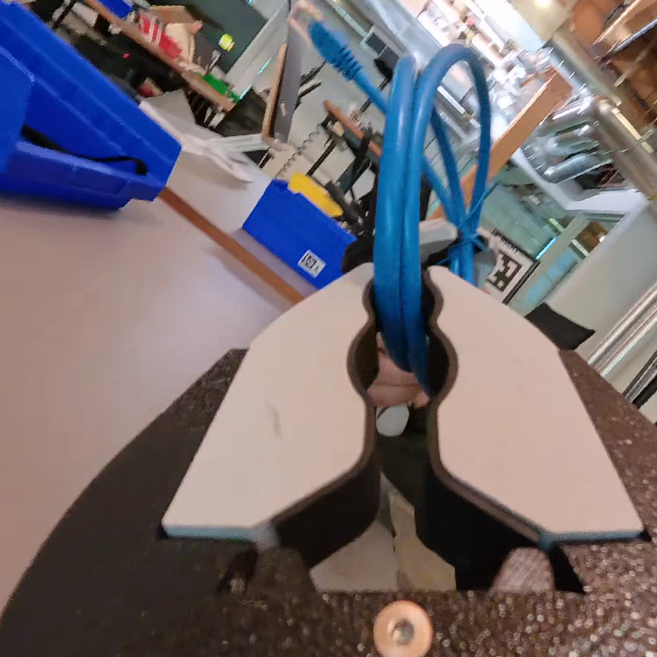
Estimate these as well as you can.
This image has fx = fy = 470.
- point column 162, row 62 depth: 353 cm.
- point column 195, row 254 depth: 64 cm.
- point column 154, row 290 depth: 48 cm.
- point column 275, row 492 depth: 7 cm.
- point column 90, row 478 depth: 26 cm.
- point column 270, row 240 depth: 86 cm.
